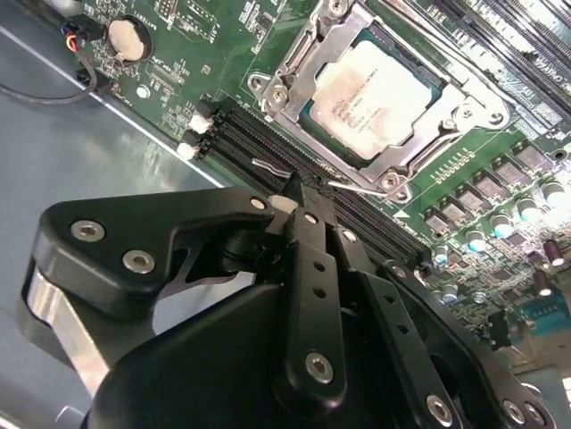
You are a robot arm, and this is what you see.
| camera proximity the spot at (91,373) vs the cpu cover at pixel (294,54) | the spot at (91,373) |
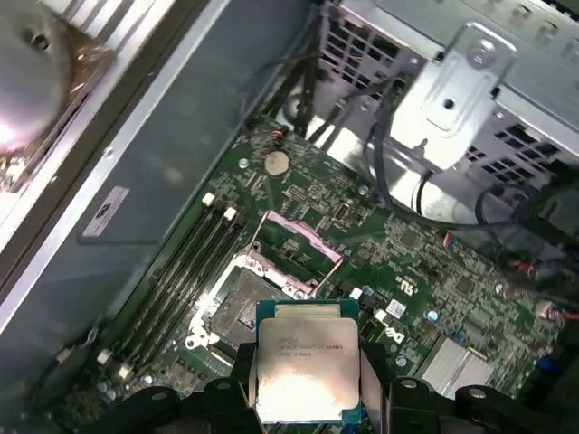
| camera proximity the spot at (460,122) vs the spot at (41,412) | the spot at (460,122) |
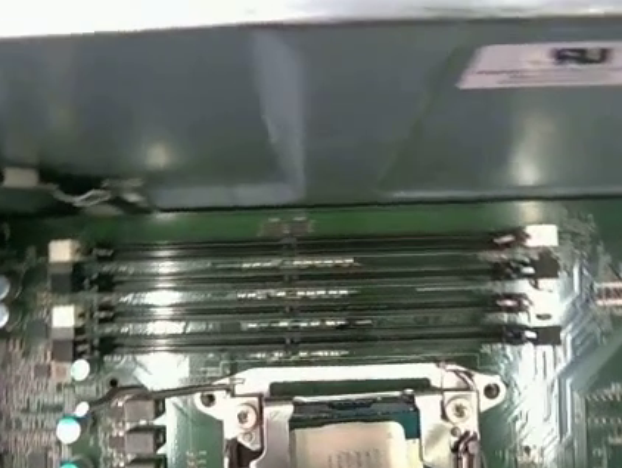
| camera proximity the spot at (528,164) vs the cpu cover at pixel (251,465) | the spot at (528,164) |
